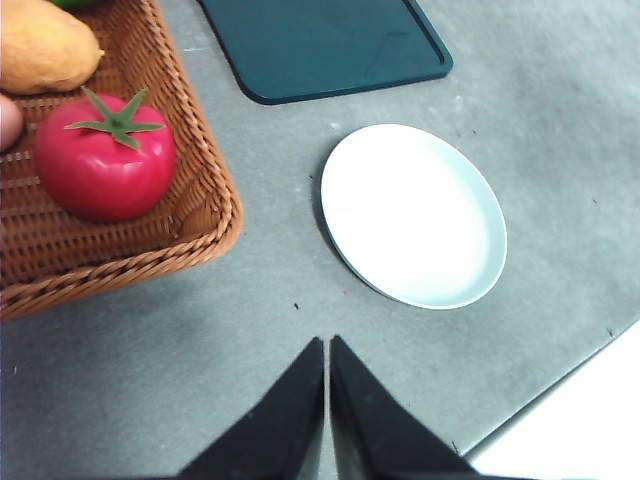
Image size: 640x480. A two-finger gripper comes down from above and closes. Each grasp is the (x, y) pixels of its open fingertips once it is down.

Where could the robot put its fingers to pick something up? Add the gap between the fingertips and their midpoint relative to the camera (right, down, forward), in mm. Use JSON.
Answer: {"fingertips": [[23, 158], [182, 158]], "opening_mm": 90, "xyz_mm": [-139, -52, 288]}

